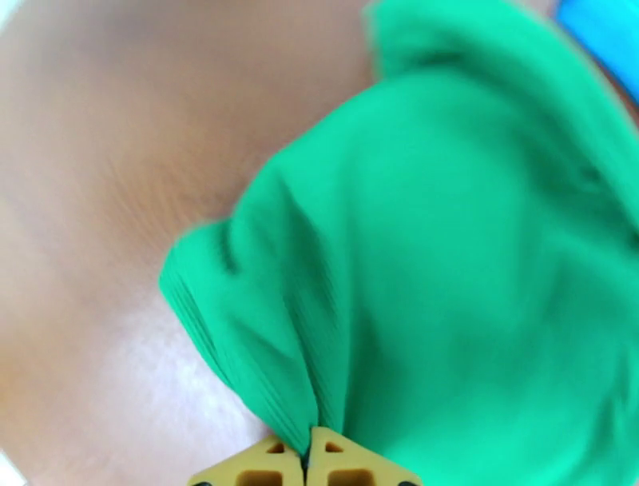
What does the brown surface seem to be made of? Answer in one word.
Wood
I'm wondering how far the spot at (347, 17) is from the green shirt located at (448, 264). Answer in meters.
0.127
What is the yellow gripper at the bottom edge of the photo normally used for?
Grasping and holding objects
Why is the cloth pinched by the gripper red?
It isn't red; it's green.
